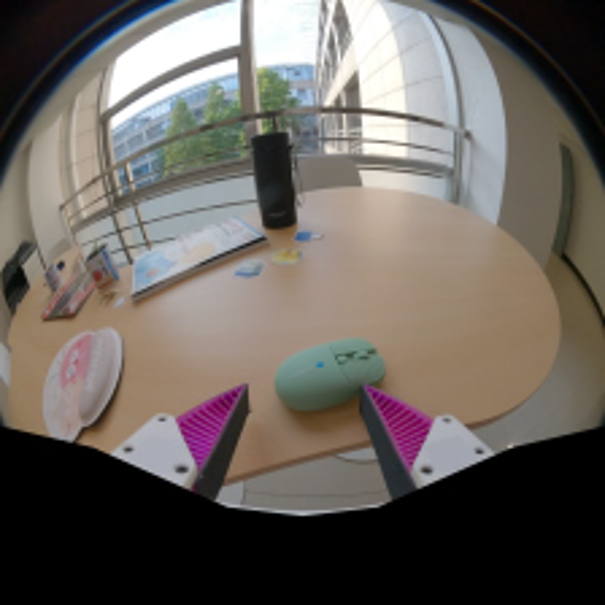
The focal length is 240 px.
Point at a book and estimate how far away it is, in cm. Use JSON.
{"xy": [158, 268], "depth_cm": 39.8}
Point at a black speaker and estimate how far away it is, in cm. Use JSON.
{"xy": [271, 160], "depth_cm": 40.8}
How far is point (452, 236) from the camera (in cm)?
44.5
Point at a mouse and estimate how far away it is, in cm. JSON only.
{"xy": [322, 376], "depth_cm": 18.4}
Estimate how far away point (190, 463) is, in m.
0.065
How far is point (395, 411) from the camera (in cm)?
11.5
